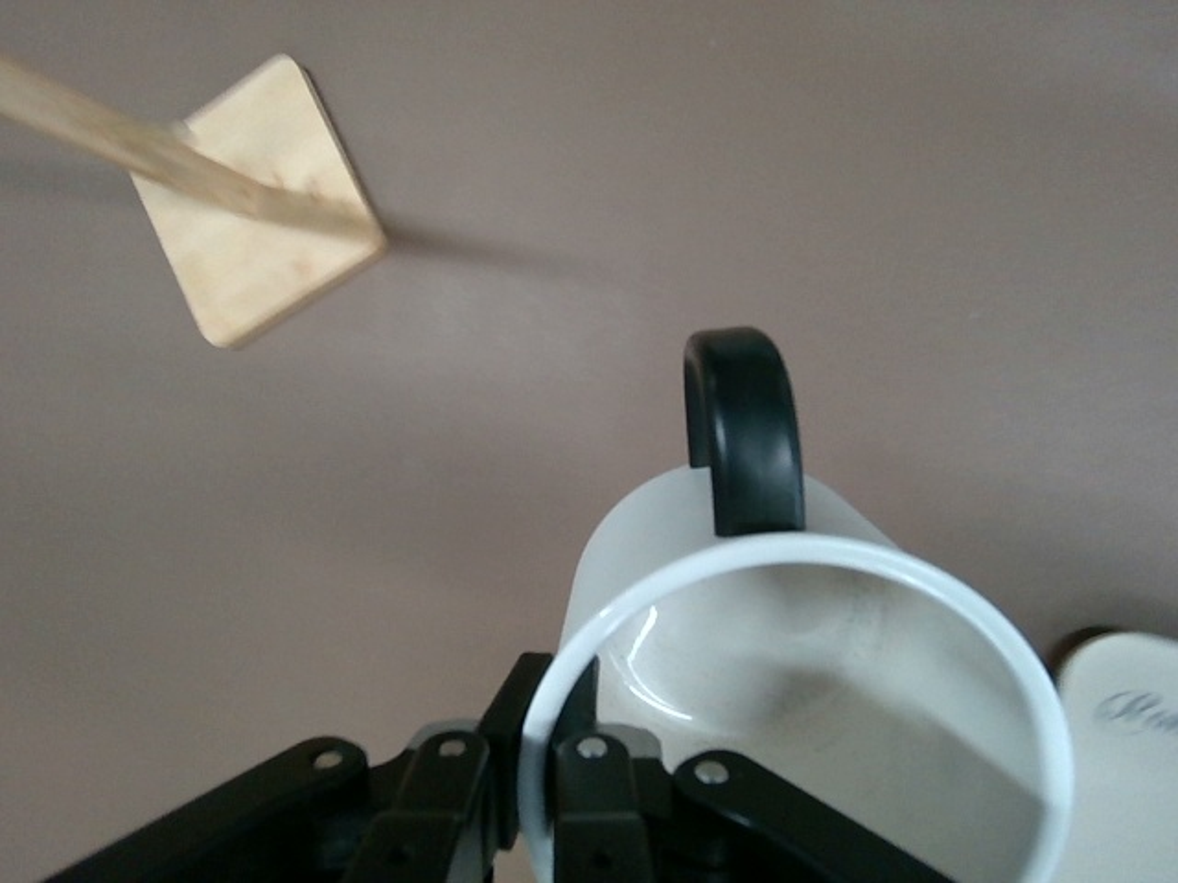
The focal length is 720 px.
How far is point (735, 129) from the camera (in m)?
0.452
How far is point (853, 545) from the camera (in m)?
0.108
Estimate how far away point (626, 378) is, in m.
0.474
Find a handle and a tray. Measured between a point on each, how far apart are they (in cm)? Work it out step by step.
Handle: at (744, 429), depth ≈ 11.3 cm
Tray: at (1123, 736), depth ≈ 41.5 cm
Offset in the image plane ≈ 33.5 cm
Depth offset = 41.5 − 11.3 = 30.2 cm
Distance = √(offset in the image plane² + depth offset²) = √(33.5² + 30.2²) = 45.1 cm
